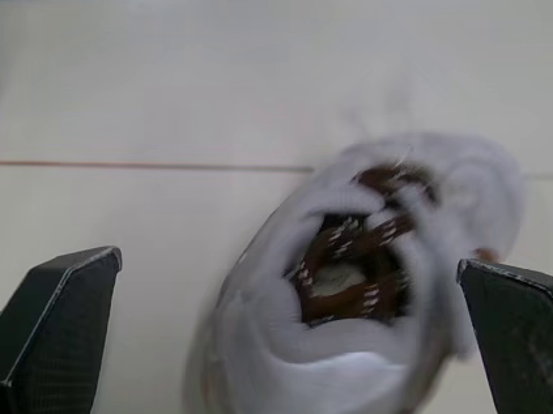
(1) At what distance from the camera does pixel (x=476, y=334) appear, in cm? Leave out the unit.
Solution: 9.9
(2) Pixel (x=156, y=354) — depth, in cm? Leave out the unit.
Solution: 13.7
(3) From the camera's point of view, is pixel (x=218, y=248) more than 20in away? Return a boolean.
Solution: False
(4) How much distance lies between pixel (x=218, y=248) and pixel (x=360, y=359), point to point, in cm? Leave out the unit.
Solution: 8.3
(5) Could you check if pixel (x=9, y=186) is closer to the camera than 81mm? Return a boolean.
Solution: False
